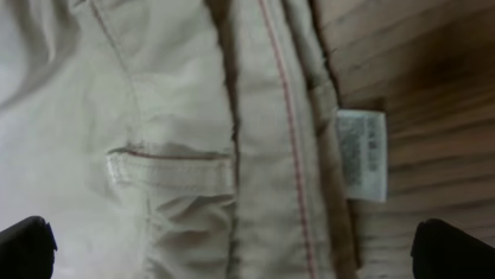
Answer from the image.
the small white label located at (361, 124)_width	16 mm
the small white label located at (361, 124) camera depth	142 mm
